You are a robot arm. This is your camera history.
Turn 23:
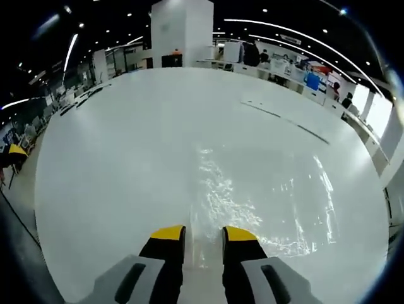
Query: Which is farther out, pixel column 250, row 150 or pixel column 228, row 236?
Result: Pixel column 250, row 150.
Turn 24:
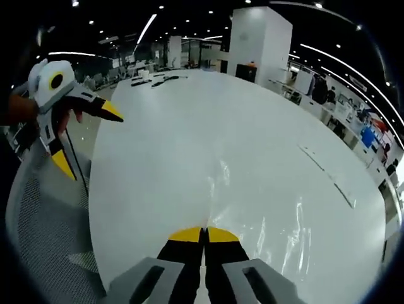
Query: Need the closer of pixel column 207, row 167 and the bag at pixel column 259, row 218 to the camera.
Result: The bag at pixel column 259, row 218.
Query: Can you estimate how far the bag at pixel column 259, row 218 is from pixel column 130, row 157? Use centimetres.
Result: 29.2cm.
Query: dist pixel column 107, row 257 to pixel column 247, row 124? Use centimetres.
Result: 49.8cm.
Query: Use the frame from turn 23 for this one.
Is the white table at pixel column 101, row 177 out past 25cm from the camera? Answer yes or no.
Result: No.
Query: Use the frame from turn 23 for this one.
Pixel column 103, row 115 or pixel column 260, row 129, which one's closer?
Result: Pixel column 260, row 129.
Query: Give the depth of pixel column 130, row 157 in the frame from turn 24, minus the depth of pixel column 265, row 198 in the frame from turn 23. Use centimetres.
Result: 11.9cm.
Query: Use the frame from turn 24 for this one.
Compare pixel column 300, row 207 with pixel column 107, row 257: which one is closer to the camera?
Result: Pixel column 107, row 257.
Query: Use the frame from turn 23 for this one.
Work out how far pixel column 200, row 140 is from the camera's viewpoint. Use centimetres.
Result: 23.2cm.
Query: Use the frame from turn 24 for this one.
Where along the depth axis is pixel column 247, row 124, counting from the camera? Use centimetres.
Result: 41.8cm.
